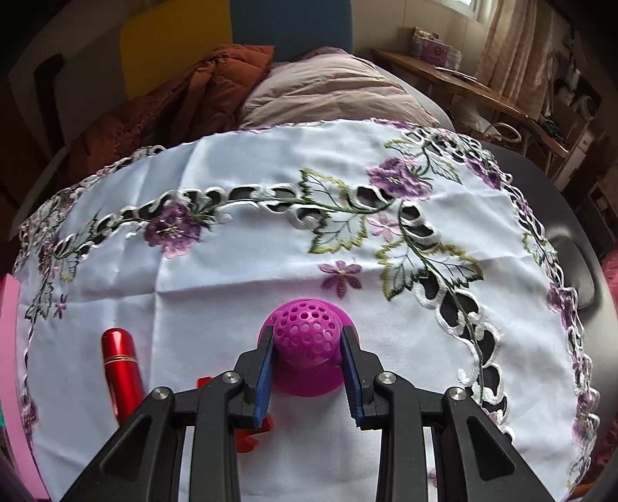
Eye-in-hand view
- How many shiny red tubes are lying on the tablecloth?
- Just one
- Need depth of the purple perforated dome located at (304, 328) from the camera. Round it.
- Approximately 4 inches.
- From where the camera sits, does the point at (284, 188) lie nearer than the point at (244, 451)?
- no
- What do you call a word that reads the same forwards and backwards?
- A palindrome
- distance the purple perforated dome located at (304, 328) and the point at (180, 422)
Round it.
- 3 inches
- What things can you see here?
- A magenta object with a dome full of holes, a shiny red tube, a red item partly hidden by the gripper, an embroidered tablecloth, and some bundled fabric and furniture behind.
- nearer the camera? the red cylinder located at (120, 363) or the point at (305, 122)
- Pretty sure it's the red cylinder located at (120, 363).
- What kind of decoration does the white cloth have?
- Embroidered purple flowers and green leaves
